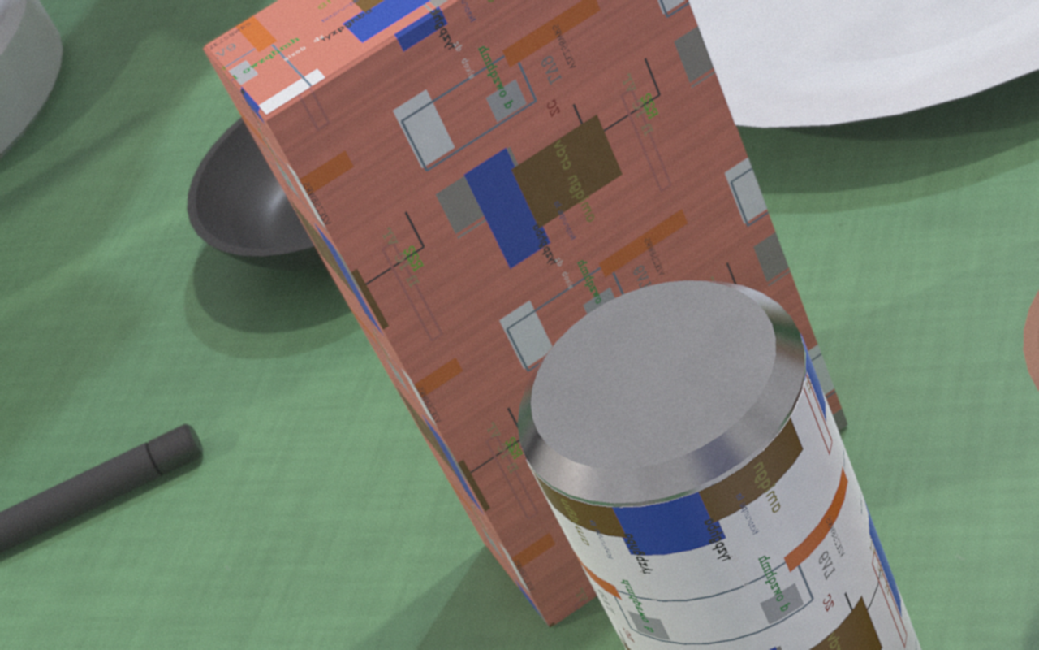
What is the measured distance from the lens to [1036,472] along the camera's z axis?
1.643 feet

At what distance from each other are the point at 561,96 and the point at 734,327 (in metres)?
0.091

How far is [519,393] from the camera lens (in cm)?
47.9

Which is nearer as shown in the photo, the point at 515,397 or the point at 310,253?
the point at 515,397

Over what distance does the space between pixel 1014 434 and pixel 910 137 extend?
0.122 m

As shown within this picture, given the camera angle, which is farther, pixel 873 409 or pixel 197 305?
pixel 197 305

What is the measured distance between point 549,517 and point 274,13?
137mm

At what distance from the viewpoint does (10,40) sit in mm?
773

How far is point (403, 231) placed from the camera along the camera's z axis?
44.3cm

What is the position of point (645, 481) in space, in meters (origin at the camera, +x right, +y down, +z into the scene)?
(0.021, 0.026, 0.356)

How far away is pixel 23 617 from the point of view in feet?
1.945

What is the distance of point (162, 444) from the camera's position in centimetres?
60.8

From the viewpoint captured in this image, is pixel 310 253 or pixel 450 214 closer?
pixel 450 214

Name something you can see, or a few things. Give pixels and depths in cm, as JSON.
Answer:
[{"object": "box", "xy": [502, 205], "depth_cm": 45.2}]

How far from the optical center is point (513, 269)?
1.513 feet

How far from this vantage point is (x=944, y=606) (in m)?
0.483

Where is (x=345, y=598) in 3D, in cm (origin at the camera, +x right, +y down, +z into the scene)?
(-4.5, 7.1, 55.3)

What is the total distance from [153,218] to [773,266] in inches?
11.20
